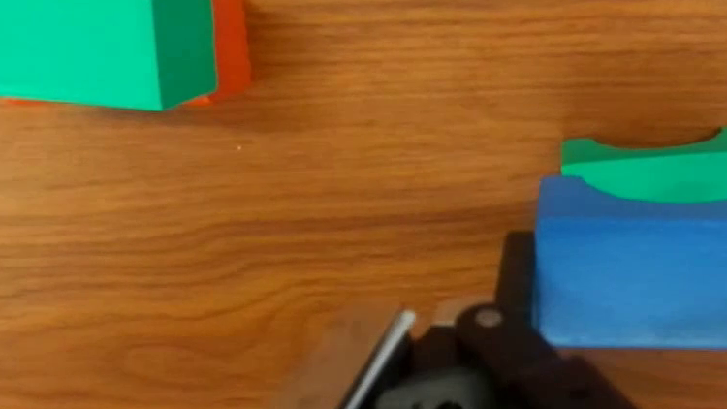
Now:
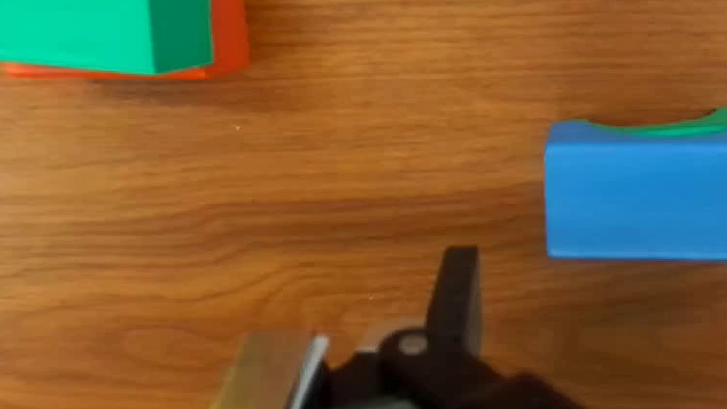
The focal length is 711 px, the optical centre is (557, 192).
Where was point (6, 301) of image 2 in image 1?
[5, 321]
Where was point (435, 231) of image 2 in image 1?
[441, 248]
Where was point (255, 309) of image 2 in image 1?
[259, 327]
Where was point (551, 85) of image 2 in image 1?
[557, 104]
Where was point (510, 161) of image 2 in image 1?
[516, 179]
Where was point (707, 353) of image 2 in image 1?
[711, 364]
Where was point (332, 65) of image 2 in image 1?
[336, 85]
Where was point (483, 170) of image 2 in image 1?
[488, 188]
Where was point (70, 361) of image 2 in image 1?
[72, 379]
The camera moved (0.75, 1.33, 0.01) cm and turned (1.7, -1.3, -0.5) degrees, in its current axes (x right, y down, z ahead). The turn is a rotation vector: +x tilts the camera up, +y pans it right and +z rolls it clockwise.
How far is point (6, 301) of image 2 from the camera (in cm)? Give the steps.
Match in image 1: (5, 321)
Lens distortion: small
Corrected for the turn = (5, 321) rotated by (-1.7, 1.3, 0.5) degrees = (26, 336)
Parallax in y = 336 - 301 = 35 px
Pixels from centre = 336 - 192 = 144 px
Depth = (focal length · move down - pixels from centre · move ahead) / parallax = (711 · 1.33 - 144 · 0.01) / 35 = (945.63 - 1.44) / 35 = 944.19 / 35 = 27.0 cm
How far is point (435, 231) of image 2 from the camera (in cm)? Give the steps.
Match in image 1: (441, 248)
Lens distortion: small
Corrected for the turn = (441, 248) rotated by (-1.7, 1.3, 0.5) degrees = (457, 268)
Parallax in y = 268 - 231 = 37 px
Pixels from centre = 268 - 192 = 76 px
Depth = (focal length · move down - pixels from centre · move ahead) / parallax = (711 · 1.33 - 76 · 0.01) / 37 = (945.63 - 0.76) / 37 = 944.87 / 37 = 25.5 cm
